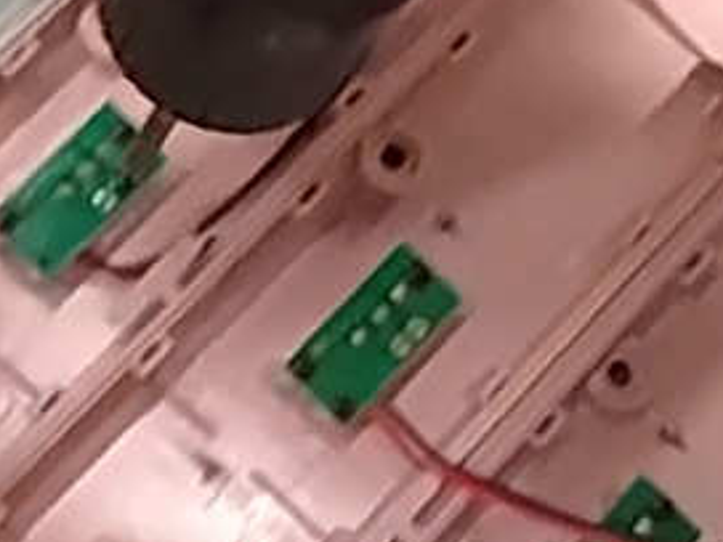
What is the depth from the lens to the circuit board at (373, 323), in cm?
27.6
